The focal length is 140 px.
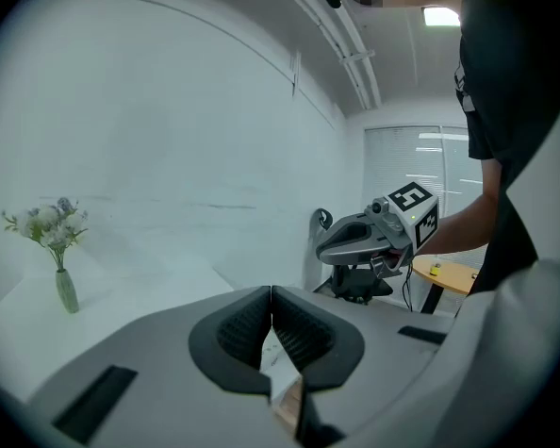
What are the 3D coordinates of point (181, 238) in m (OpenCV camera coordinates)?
(-0.467, 0.071, 0.591)

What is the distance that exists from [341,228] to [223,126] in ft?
2.63

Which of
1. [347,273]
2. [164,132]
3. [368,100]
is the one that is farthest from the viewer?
[368,100]

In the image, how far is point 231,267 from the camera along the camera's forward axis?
0.83 metres

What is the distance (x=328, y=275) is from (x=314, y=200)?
1384 mm

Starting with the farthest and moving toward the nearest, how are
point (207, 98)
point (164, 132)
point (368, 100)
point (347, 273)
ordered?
point (368, 100), point (347, 273), point (207, 98), point (164, 132)

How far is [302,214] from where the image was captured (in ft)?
4.35

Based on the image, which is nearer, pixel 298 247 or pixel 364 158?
pixel 298 247

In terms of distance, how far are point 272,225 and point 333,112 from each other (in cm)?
189.2

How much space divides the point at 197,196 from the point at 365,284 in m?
1.67

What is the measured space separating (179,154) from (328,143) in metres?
1.66

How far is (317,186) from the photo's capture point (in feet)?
4.82

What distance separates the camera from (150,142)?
0.42m

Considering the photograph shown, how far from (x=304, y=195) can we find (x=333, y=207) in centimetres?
75.2

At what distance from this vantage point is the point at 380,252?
0.604 ft

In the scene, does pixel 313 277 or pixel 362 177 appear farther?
pixel 362 177

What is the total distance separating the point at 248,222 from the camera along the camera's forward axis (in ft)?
2.89

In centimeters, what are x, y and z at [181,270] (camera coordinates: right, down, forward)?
(-48.4, 23.4, 60.0)

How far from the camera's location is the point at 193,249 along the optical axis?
642mm

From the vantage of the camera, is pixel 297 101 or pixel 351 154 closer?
pixel 297 101

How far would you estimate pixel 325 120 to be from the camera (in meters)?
1.50

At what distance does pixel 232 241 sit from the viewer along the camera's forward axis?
812mm

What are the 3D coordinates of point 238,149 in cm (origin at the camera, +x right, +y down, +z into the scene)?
(-23.8, -43.7, 75.1)
